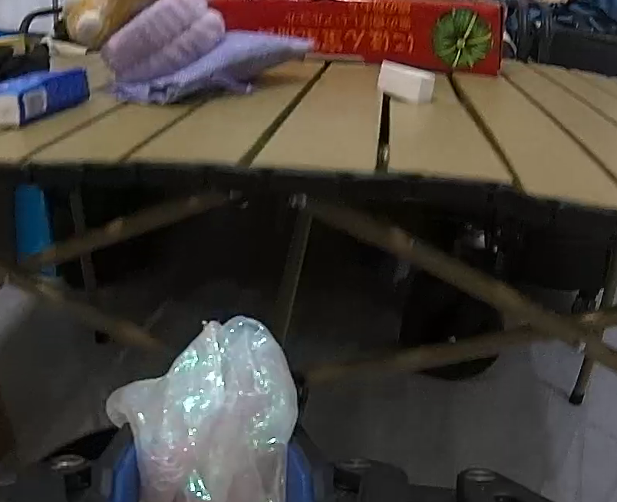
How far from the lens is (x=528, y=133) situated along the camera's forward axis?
326mm

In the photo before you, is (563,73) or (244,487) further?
(563,73)

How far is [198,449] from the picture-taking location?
119mm

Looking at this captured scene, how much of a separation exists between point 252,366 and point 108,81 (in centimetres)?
45.4

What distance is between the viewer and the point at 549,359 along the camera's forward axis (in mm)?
961

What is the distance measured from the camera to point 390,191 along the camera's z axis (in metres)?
0.239

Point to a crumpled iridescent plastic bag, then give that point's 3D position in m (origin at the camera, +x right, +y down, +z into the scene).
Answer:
(211, 431), at (-0.021, 0.040, 0.121)

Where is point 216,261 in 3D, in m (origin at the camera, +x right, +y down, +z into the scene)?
(-0.205, 0.023, 1.259)

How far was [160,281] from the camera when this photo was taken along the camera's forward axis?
3.859ft

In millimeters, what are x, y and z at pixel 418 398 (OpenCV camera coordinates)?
(177, 226, 866)

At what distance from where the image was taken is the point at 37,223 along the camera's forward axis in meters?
1.134

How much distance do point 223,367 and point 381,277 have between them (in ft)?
3.580

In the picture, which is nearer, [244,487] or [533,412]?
[244,487]

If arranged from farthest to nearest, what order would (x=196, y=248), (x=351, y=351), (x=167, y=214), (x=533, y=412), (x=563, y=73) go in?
(x=196, y=248)
(x=351, y=351)
(x=533, y=412)
(x=563, y=73)
(x=167, y=214)

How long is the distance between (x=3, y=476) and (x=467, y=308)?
72.0cm

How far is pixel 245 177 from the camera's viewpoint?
0.247 meters

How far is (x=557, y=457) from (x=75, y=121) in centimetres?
76.1

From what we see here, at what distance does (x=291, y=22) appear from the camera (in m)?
0.545
